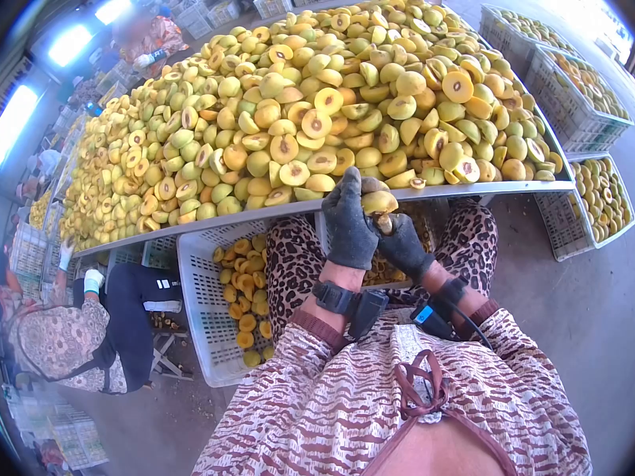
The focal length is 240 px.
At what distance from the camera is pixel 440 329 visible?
32.4 centimetres

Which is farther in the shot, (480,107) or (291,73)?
(291,73)

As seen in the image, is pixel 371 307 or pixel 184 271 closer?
pixel 371 307

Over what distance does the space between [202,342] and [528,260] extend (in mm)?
1190

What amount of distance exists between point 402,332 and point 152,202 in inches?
27.42

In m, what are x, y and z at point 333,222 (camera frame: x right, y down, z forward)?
(0.022, -0.021, 0.332)

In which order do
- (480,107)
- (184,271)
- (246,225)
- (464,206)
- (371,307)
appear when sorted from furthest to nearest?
(246,225) > (184,271) > (464,206) > (480,107) > (371,307)

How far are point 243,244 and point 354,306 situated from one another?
2.192 ft

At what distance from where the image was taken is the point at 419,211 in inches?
30.25

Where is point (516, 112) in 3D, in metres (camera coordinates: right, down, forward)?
(0.472, -0.308, 0.378)

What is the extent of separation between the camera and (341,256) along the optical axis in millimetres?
326

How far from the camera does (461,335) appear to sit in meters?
0.296

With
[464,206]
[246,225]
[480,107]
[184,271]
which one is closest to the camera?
[480,107]

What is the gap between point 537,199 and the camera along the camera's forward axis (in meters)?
0.697

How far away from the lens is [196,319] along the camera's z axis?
66.8cm

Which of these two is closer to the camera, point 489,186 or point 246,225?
point 489,186

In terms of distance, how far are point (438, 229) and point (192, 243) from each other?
2.679ft

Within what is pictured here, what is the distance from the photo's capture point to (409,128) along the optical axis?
42.4 centimetres

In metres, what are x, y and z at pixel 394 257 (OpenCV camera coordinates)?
(0.117, 0.029, 0.360)

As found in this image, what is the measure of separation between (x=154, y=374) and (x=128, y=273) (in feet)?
2.145

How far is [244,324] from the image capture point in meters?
0.834

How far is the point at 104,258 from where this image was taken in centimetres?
91.6

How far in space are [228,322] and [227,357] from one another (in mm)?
143
